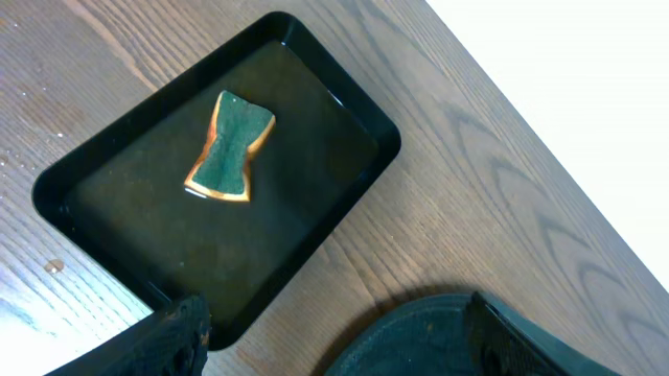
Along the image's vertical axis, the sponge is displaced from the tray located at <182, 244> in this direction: up.
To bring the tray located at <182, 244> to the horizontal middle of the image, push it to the right.
